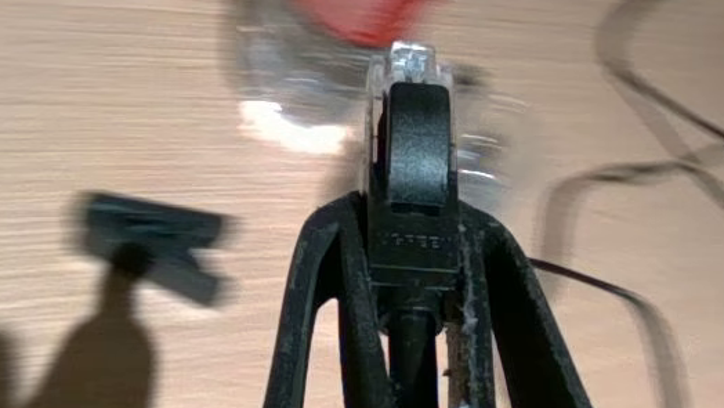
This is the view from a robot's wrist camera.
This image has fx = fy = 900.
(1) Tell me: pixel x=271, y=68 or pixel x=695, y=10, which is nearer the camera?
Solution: I'd say pixel x=271, y=68.
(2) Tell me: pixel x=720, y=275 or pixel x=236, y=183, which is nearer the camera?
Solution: I'd say pixel x=236, y=183.
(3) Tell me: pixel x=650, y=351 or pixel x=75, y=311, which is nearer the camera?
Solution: I'd say pixel x=75, y=311.
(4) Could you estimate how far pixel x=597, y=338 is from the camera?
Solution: About 0.442 m.
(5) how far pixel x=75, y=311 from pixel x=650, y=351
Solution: Looks like 0.280 m.
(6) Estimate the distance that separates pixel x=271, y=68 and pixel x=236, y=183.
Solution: Around 0.054 m.
